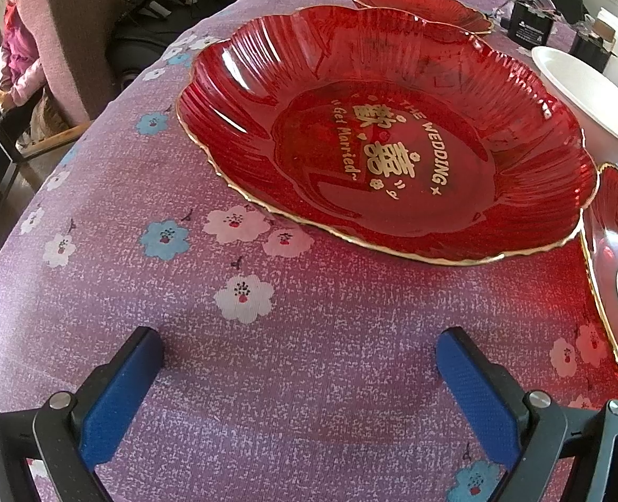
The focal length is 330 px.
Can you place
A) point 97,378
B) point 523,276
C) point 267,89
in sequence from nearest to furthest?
1. point 97,378
2. point 523,276
3. point 267,89

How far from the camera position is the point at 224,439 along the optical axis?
0.09 metres

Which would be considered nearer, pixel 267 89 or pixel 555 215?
pixel 555 215

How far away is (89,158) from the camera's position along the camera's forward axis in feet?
0.51

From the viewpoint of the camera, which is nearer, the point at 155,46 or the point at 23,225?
the point at 23,225

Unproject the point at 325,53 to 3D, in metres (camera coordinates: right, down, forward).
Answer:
(0.011, -0.120, 0.172)

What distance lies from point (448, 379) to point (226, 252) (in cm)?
9.5

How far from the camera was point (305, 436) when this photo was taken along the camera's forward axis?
0.09 meters

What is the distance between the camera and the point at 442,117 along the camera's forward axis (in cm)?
17.1

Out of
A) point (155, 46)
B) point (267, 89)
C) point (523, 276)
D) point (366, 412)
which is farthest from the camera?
point (155, 46)

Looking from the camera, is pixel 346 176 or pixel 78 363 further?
pixel 346 176

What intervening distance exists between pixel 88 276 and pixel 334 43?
0.19 metres

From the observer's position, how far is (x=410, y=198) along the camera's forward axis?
5.72 inches

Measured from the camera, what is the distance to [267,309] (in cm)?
11.6

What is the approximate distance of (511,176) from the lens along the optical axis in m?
0.14

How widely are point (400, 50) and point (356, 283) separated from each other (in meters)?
0.15

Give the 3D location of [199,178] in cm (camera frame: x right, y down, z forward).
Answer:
(-5.3, -3.5, 14.8)

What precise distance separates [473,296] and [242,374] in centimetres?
9.4

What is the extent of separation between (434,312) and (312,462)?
7.0 cm

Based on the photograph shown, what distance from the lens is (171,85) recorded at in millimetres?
191

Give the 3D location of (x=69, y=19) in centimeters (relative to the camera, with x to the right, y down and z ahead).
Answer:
(-79.1, -75.5, 64.1)

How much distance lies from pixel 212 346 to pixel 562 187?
6.34 inches

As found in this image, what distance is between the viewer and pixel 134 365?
8.3 centimetres
